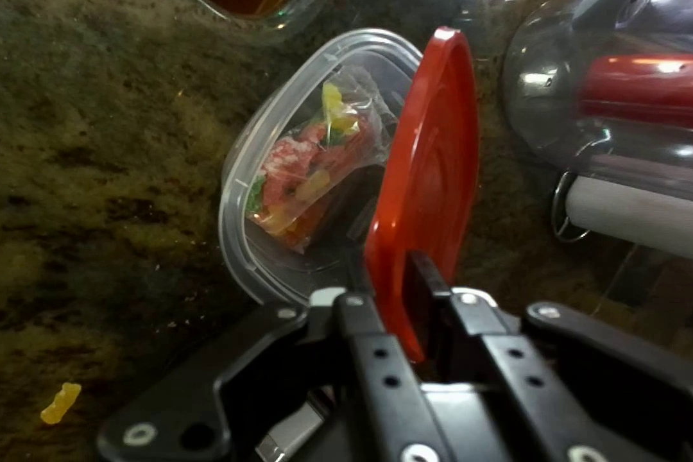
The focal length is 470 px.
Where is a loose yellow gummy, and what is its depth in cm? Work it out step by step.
Location: (58, 403)
Endpoints: (45, 423), (76, 383)
Apparent size = sqrt((76 - 45)^2 + (423 - 383)^2) = 51 px
True size ≈ 3.1 cm
Distance from the camera = focal length * true size / apparent size = 470 * 3.1 / 51 = 28.6 cm
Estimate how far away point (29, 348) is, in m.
0.29
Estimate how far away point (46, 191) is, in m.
0.27
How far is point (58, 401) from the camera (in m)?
0.30
